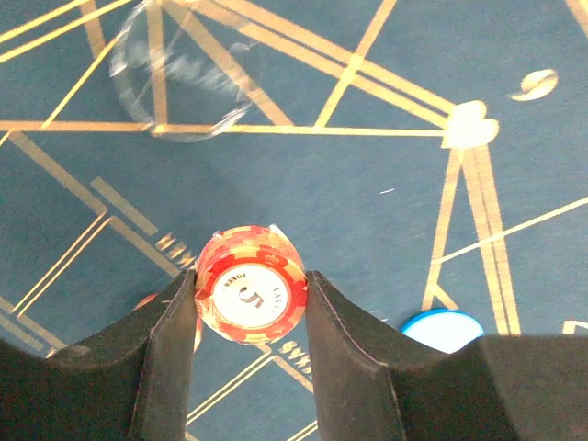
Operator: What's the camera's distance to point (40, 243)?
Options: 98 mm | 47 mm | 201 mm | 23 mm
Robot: 201 mm
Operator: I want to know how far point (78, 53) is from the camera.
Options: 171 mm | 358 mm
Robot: 171 mm
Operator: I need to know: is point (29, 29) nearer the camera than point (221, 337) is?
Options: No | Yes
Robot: Yes
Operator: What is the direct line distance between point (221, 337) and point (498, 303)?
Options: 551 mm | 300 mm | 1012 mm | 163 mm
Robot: 163 mm
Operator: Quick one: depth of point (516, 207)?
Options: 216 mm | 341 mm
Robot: 216 mm
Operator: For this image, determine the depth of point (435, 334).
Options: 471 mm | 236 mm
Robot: 236 mm
